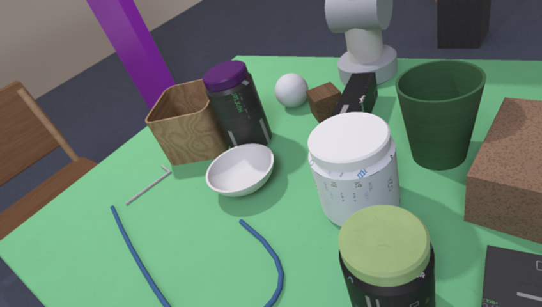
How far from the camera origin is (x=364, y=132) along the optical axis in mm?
341

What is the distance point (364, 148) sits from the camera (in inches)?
12.70

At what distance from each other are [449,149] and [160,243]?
0.36 meters

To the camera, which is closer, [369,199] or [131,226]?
[369,199]

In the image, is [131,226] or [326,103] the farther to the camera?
[326,103]

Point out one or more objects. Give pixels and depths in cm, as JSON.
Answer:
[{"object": "ball", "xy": [291, 90], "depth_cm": 56.7}, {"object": "cup", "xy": [440, 120], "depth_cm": 35.3}, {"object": "jar", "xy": [237, 103], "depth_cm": 48.0}]

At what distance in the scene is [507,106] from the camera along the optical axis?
0.36m

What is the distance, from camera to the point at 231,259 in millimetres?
393

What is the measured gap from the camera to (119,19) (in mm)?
2340

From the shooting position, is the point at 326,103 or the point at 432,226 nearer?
the point at 432,226

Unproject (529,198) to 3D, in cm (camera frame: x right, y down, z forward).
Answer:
(21.0, 3.7, 28.7)

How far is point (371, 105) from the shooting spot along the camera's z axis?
0.52 m

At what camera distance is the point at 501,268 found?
27.8 cm

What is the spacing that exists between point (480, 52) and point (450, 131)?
2186mm

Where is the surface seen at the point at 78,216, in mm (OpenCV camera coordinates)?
(-295, 96, 541)

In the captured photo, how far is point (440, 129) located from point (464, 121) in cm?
2.3

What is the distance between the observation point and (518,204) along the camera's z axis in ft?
0.97

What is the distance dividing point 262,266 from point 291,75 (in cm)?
32.3
